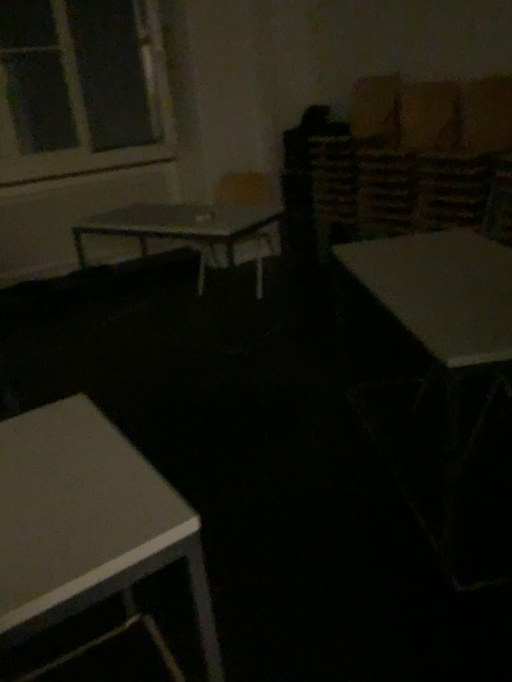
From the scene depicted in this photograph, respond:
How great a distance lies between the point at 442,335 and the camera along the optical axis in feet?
5.07

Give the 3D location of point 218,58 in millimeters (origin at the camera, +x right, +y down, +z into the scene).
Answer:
(-279, -2121, 4434)

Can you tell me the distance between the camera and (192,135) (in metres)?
4.67

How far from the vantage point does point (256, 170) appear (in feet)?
15.8

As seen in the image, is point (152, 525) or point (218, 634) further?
point (218, 634)

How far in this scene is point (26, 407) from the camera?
3.00 m

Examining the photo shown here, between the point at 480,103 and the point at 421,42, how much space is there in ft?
2.31

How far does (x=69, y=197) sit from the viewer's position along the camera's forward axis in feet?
15.0

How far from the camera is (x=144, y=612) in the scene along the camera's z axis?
5.19 feet

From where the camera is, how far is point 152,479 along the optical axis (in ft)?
3.55

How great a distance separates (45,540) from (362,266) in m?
1.55

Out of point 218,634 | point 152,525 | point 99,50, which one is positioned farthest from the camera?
point 99,50

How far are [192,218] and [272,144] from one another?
1.79m

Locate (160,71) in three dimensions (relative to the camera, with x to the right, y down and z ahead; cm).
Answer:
(-76, -209, 459)

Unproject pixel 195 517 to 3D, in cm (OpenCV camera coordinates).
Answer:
(-11, 33, 102)

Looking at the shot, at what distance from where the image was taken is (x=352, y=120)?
4543 millimetres

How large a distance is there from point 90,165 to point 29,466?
3.92 m

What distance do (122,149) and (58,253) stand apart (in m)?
1.00

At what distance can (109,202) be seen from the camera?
4707 mm

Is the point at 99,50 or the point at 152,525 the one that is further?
the point at 99,50

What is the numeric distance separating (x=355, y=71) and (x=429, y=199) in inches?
61.6

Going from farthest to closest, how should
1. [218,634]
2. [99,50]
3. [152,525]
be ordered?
[99,50] > [218,634] > [152,525]
